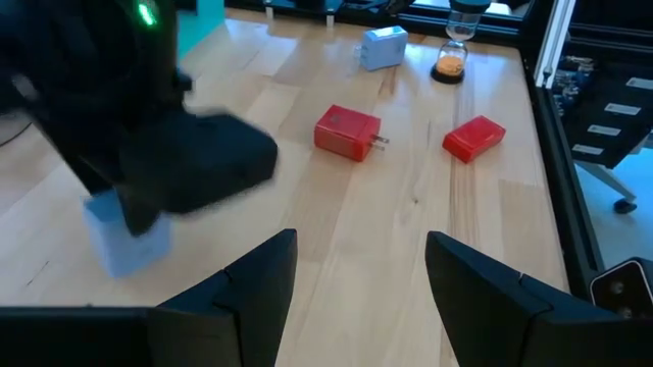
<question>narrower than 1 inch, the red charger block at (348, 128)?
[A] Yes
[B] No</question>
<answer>B</answer>
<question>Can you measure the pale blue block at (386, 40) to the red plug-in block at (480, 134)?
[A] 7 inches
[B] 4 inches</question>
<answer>A</answer>
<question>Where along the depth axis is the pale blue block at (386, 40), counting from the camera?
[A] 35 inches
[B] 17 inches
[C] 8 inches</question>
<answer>B</answer>
